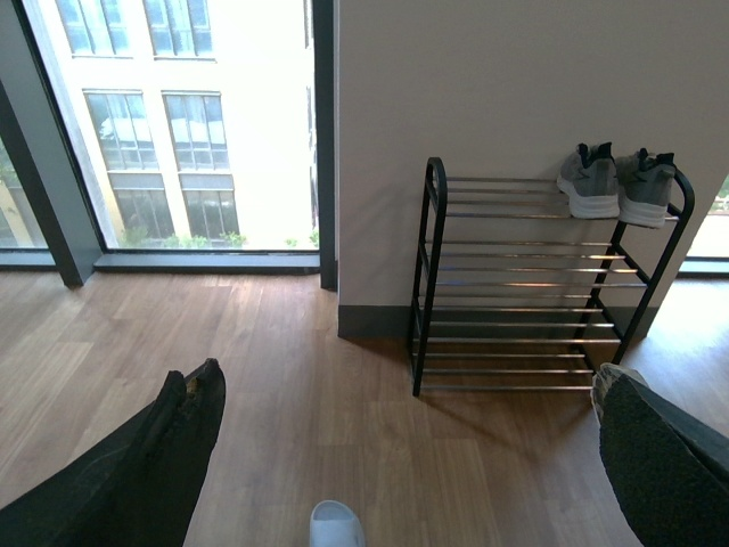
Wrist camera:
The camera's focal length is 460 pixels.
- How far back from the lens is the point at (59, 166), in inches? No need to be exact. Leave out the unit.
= 56
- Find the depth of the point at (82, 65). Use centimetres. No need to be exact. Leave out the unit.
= 132
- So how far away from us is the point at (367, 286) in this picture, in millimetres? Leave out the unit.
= 1125
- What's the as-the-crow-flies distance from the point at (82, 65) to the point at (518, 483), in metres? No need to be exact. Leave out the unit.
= 1.58
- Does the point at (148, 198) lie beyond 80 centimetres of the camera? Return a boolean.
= True
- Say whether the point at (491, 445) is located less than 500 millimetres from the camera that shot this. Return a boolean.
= False
